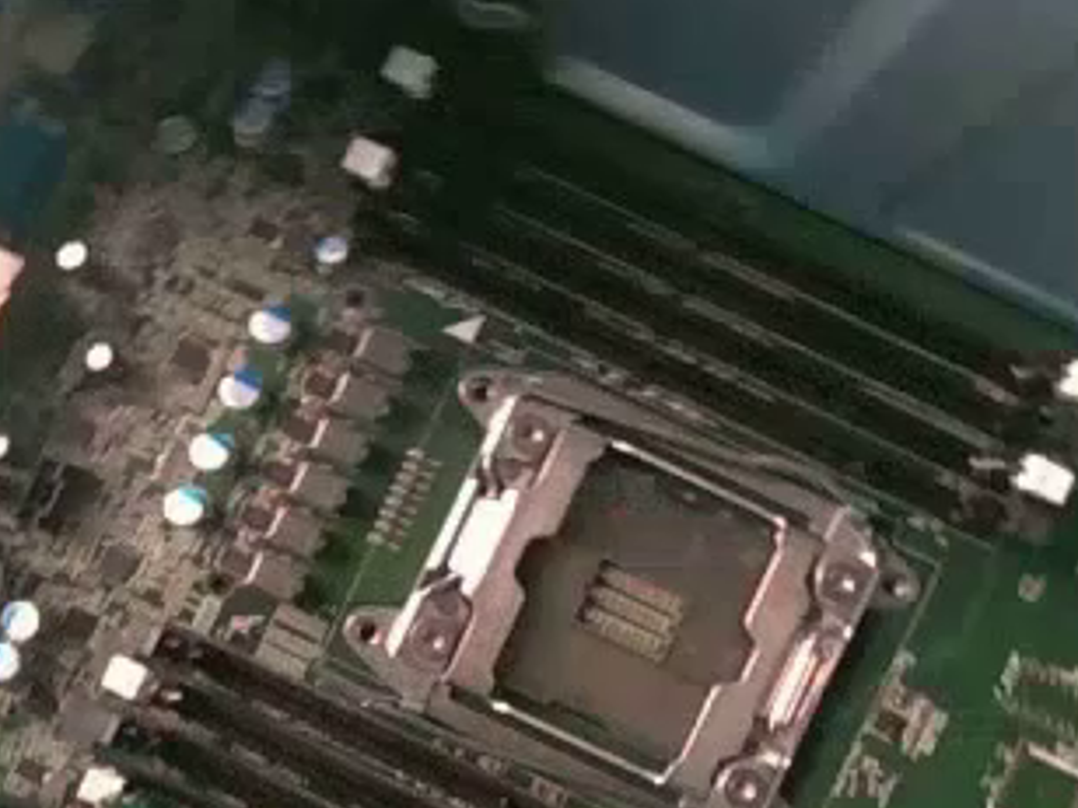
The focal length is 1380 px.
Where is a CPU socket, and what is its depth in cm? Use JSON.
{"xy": [638, 603], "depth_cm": 28.7}
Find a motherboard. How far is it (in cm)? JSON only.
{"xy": [530, 596], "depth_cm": 28.9}
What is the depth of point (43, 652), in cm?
29.5
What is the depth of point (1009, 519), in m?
0.284
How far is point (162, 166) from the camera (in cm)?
29.7
